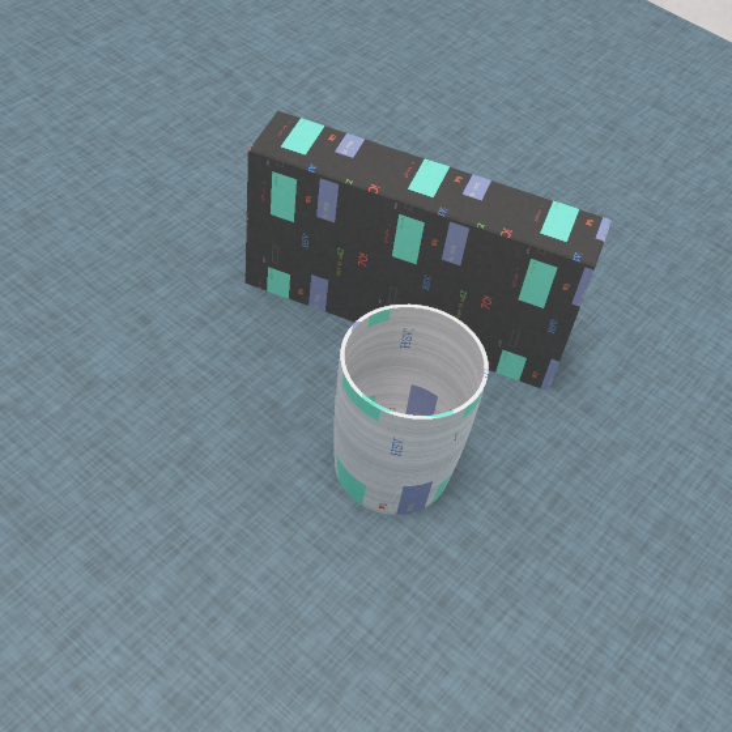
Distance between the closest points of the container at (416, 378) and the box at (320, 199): 4.0cm
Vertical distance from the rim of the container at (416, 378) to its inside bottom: 6.5cm
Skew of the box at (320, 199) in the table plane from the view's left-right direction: 21 deg
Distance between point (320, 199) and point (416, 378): 8.5cm
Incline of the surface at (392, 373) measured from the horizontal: 87 deg
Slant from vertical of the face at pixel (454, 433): 1 deg
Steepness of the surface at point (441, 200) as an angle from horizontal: 0 deg
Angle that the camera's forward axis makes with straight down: 40 deg
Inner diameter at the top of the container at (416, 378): 5.2cm
